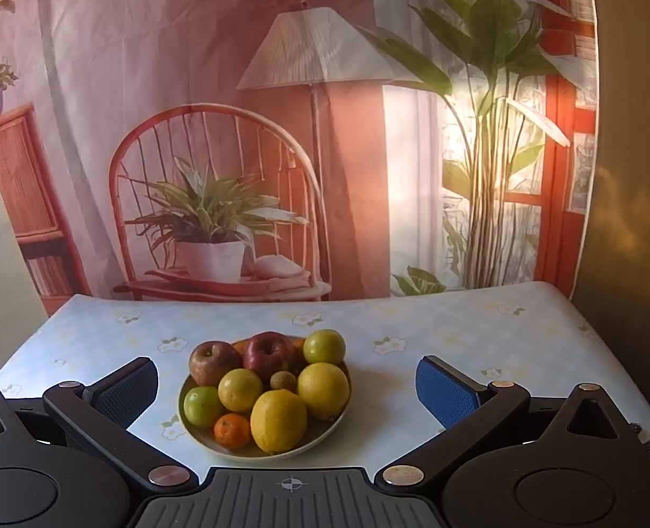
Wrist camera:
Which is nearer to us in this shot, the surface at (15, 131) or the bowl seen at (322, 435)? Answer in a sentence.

The bowl seen at (322, 435) is closer to the camera.

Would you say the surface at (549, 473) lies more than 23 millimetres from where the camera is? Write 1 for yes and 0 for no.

1

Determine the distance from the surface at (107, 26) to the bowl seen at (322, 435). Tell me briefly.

Looks like 699 millimetres.

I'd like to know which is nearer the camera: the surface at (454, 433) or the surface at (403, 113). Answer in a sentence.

The surface at (454, 433) is the nearer one.

